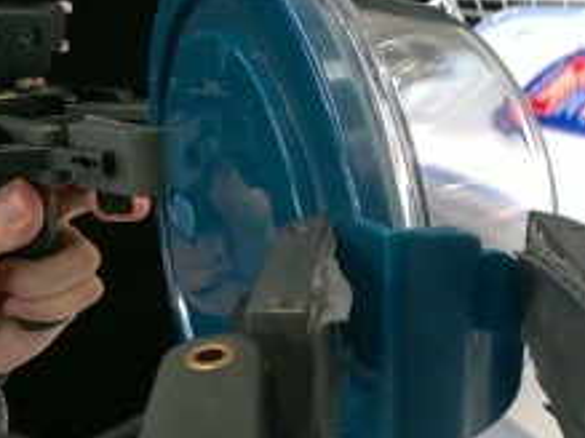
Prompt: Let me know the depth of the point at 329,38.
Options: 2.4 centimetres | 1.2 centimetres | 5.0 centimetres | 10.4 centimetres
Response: 10.4 centimetres

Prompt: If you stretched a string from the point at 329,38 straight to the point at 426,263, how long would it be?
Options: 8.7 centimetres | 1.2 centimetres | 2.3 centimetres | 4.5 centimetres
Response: 4.5 centimetres

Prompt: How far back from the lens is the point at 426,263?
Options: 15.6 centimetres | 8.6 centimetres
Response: 8.6 centimetres

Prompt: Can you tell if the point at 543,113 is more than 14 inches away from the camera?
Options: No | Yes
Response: No

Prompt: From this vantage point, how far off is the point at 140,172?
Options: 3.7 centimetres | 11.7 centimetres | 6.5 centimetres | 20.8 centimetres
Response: 20.8 centimetres

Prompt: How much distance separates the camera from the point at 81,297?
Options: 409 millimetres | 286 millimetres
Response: 286 millimetres

